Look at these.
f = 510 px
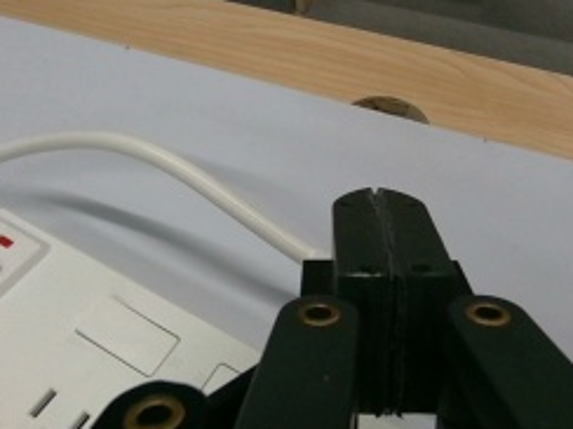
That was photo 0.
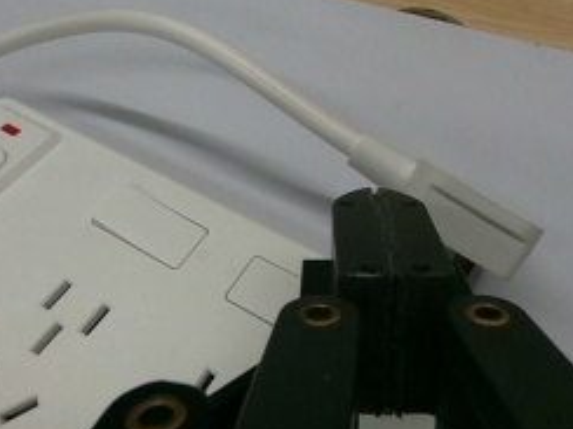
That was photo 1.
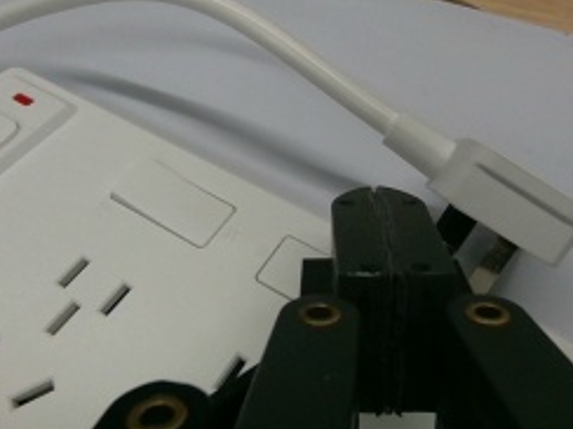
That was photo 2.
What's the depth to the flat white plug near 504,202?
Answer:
about 115 mm
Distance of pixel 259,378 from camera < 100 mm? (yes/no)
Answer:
yes
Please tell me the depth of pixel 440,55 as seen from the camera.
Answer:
about 196 mm
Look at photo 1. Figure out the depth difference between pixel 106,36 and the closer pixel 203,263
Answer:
about 97 mm
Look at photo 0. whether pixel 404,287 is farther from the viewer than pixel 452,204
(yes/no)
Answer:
no
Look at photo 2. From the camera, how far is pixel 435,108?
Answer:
about 179 mm
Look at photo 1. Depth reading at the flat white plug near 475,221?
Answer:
about 122 mm
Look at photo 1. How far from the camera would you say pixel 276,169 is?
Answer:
about 179 mm
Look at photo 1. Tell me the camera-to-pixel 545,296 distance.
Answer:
about 145 mm
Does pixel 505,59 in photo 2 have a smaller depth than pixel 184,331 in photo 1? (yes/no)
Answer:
no
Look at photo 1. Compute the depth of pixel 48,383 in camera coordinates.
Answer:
about 117 mm
